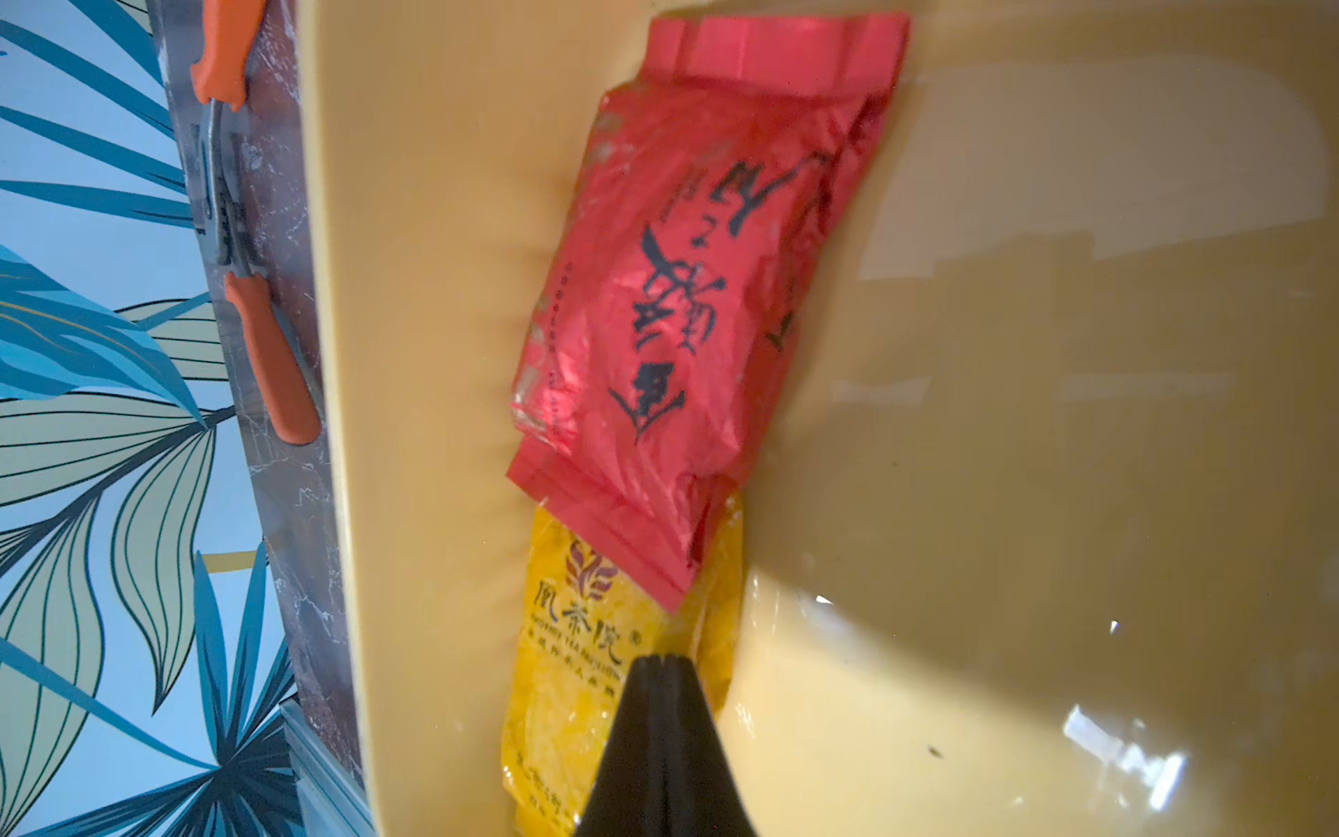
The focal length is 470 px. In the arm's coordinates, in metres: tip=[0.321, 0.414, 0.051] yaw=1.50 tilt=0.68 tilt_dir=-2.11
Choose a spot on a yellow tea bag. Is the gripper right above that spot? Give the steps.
Yellow tea bag: pixel (572, 653)
Where the gripper would land: (710, 628)
Gap right in the image ≈ -0.024 m
Gap up in the image ≈ -0.005 m
Image right, in the arm's axes = (cos(yaw), sin(yaw)) = (cos(1.50), sin(1.50)) = (0.071, 0.997)
Image up, in the arm's axes = (-sin(yaw), cos(yaw)) = (-0.997, 0.071)
Move = gap right × image right + gap up × image up = -0.024 × (0.071, 0.997) + (-0.005) × (-0.997, 0.071) = (0.003, -0.024) m
Goal = tip + move = (0.321, 0.414) + (0.003, -0.024) = (0.324, 0.390) m
Length of the move = √(0.003² + (-0.024)²) = 0.024 m
Lined up (within 0.02 m)? 0.024 ≥ 0.02, so no
